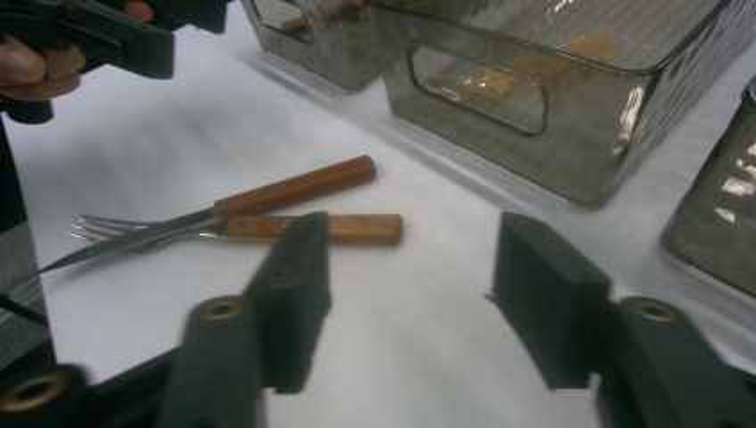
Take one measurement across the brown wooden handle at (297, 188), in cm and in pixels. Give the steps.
Actual size ~ 9.7 cm
Endpoints: (212, 214), (373, 166)
Size in pixels = sqrt((373 - 212)**2 + (214 - 166)**2) = 168 px
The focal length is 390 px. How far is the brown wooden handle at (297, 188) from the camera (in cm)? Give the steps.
Depth = focal length * actual size / size in pixels = 390 * 9.7 / 168 = 22.5 cm
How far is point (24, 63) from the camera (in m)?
0.190
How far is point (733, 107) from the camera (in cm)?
21.1
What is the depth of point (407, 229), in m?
0.205
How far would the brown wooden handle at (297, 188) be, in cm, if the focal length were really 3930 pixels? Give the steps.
Depth = focal length * actual size / size in pixels = 3930 * 9.7 / 168 = 226.9 cm
